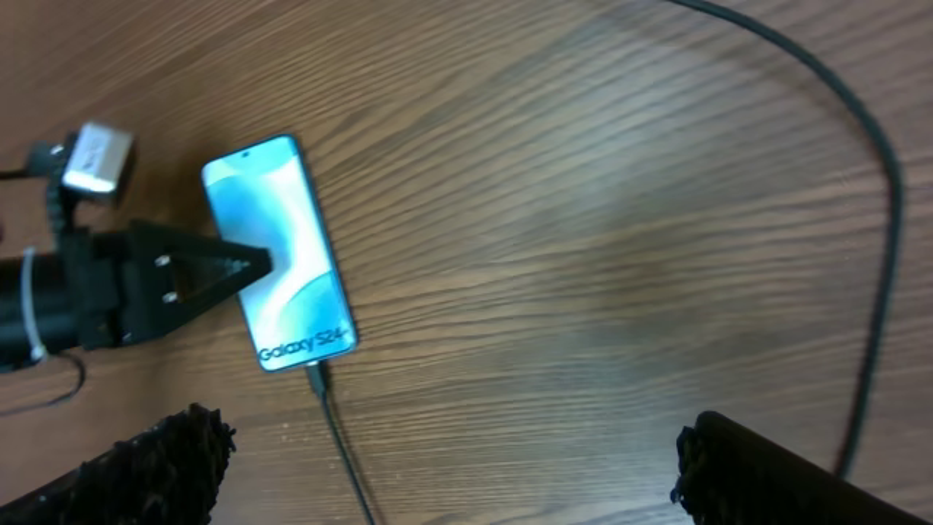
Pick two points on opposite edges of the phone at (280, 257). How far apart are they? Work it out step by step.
True size ≈ 16.0 cm
Edge pixels: (246, 147), (312, 360)
Apparent size = √((312 - 246)² + (360 - 147)²) = 223 px
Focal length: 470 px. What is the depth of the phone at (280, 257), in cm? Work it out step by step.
Distance from the camera = focal length × true size / apparent size = 470 × 16.0 / 223 = 33.7 cm
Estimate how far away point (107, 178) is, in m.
0.270
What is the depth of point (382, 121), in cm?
31.2
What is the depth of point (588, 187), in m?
0.277
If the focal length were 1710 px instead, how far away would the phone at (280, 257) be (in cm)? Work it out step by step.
Distance from the camera = focal length × true size / apparent size = 1710 × 16.0 / 223 = 122.7 cm
